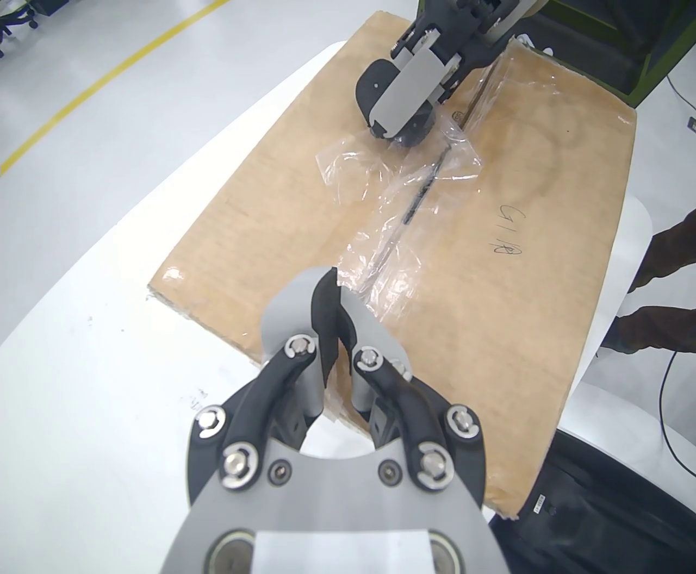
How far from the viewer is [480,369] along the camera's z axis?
14.1 centimetres

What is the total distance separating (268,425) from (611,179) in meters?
0.27

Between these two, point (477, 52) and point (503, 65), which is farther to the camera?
point (503, 65)

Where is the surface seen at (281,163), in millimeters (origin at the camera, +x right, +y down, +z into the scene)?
(-40, -88, 180)

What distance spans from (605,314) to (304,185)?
384 millimetres

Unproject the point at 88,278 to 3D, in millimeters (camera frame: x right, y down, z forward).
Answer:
(-348, -16, 342)

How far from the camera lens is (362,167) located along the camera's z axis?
6.92 inches

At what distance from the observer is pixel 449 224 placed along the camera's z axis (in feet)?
0.54

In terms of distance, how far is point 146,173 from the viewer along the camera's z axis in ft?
3.87

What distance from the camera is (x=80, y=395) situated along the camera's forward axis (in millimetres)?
300

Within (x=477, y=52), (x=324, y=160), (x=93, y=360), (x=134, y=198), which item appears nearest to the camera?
(x=477, y=52)

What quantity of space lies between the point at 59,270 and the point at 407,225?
5.005 feet

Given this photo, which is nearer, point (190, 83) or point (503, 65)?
point (503, 65)

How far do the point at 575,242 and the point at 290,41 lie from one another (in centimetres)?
194.4

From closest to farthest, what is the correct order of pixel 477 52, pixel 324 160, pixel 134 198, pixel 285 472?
pixel 285 472
pixel 477 52
pixel 324 160
pixel 134 198

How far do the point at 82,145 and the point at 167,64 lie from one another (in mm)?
687

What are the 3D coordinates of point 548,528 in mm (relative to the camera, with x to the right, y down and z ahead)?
(452, 513, 496)

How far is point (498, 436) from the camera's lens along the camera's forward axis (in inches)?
5.16

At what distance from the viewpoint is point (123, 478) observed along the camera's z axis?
273mm

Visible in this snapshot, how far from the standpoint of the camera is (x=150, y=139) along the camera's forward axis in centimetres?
124.6

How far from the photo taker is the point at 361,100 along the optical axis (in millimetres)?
165

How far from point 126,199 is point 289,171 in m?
1.38

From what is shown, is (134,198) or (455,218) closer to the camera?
(455,218)
